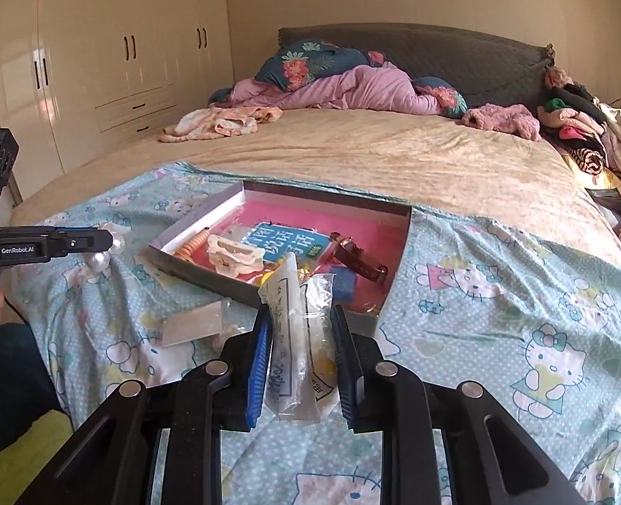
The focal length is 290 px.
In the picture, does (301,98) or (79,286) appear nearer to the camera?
(79,286)

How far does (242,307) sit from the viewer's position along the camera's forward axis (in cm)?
29.9

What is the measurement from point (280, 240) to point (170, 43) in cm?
258.4

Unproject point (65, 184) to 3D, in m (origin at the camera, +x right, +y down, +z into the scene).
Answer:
(-0.908, -0.244, 0.755)

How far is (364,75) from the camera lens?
4.206 ft

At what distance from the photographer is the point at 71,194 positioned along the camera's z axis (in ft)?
2.126

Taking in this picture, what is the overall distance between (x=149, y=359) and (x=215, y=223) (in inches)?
10.25

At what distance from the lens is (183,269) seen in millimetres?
321

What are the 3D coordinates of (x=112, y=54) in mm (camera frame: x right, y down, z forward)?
(-1515, -1520, 1410)

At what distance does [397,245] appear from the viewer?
0.382 m

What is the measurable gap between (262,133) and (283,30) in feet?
5.697

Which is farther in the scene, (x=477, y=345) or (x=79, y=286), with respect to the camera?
(x=79, y=286)

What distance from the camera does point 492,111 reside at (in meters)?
1.105

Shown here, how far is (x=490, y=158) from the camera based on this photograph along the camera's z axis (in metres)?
0.737

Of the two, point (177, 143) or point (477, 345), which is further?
point (177, 143)

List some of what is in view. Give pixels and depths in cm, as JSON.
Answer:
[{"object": "plastic packet", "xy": [299, 347], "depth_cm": 10.3}]

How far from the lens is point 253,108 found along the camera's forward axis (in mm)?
1154

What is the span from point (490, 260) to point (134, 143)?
1.433 m
